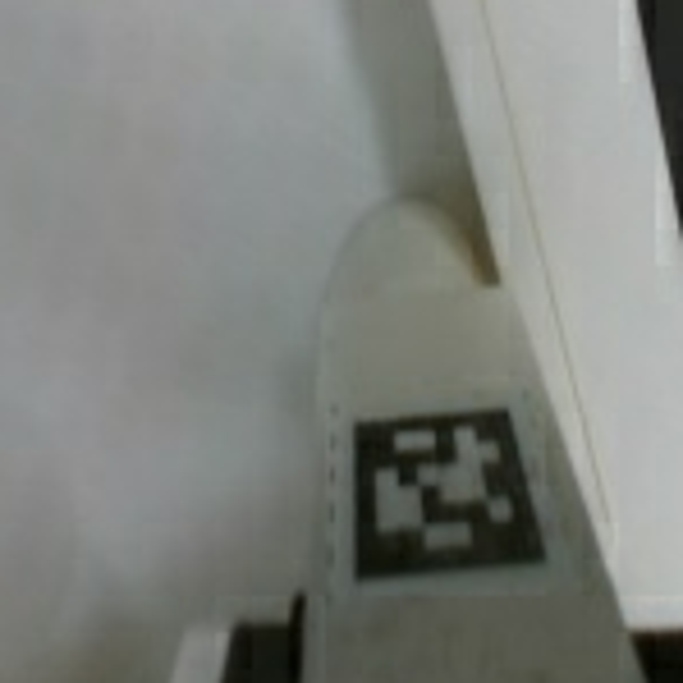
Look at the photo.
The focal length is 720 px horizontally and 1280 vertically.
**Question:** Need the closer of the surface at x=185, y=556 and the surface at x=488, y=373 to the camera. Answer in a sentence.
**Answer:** The closer one is the surface at x=488, y=373.

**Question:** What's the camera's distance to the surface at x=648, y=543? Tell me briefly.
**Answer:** Close to 12.3 cm.

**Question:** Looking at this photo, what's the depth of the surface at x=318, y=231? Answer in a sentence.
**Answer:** The camera is 14.1 cm from the surface at x=318, y=231.

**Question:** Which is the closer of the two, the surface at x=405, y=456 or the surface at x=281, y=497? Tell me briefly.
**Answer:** Should be the surface at x=405, y=456.

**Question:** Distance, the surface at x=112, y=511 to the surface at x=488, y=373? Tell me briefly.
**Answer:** Best guess: 9.4 cm.

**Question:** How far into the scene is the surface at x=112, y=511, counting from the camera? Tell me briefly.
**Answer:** 15.6 cm, roughly.

